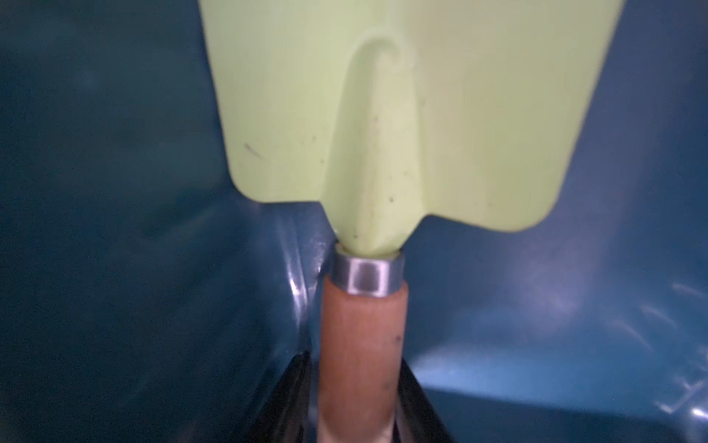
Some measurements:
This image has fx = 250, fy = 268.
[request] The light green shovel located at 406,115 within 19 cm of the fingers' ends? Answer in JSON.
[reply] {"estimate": true}
